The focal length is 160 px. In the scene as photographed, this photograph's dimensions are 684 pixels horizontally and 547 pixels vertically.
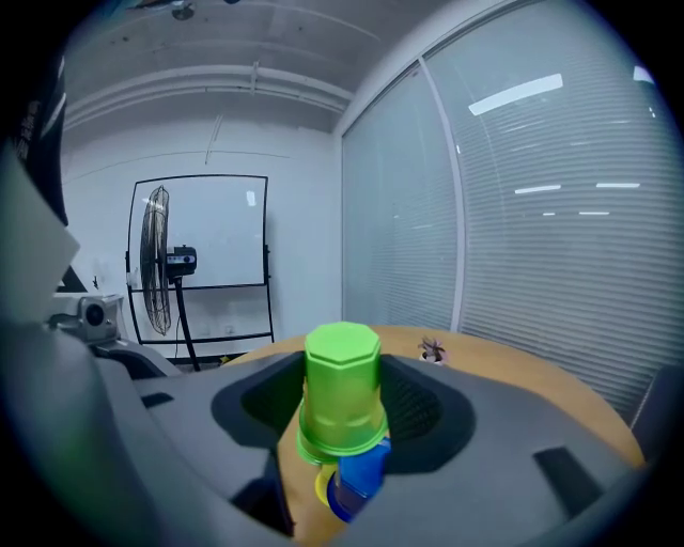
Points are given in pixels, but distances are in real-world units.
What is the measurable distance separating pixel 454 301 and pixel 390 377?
0.697 metres

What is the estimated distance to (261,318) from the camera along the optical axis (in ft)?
4.658

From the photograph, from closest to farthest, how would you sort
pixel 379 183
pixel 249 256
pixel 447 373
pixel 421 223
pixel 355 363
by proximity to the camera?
pixel 447 373 → pixel 355 363 → pixel 421 223 → pixel 379 183 → pixel 249 256

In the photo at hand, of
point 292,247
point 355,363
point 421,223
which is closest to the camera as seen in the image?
point 355,363

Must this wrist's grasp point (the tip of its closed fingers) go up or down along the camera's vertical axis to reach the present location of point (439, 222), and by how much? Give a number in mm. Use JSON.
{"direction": "up", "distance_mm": 291}

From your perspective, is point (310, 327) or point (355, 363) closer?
point (355, 363)

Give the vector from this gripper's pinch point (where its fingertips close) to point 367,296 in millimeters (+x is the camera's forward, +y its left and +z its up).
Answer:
(1098, -183, -120)

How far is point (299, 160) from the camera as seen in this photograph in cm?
152.3

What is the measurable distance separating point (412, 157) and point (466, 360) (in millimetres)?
994

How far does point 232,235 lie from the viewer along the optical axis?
3.576 ft

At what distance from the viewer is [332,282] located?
1669 mm

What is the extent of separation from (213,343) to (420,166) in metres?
2.173

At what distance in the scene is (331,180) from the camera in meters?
1.645

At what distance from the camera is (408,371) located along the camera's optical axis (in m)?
0.071

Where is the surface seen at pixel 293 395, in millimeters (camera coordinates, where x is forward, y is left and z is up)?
(79, 30, -72)

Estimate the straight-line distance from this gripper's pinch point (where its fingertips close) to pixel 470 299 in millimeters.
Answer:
707

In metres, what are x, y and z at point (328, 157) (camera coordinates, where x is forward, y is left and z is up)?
(1.638, 0.177, 1.352)

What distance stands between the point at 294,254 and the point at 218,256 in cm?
69.0

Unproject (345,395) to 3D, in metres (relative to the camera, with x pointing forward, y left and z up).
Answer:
(0.081, -0.001, -0.071)

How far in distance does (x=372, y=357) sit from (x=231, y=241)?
1372 mm

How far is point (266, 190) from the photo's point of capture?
116.5 cm

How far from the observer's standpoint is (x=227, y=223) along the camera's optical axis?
106.6 cm

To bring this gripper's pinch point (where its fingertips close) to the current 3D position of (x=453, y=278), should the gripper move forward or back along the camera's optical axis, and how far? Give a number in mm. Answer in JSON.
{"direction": "forward", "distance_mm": 520}

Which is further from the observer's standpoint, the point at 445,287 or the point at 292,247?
the point at 292,247

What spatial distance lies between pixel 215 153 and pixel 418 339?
2.264m

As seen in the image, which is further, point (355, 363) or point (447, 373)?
point (355, 363)

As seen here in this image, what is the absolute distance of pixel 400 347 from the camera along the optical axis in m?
0.489
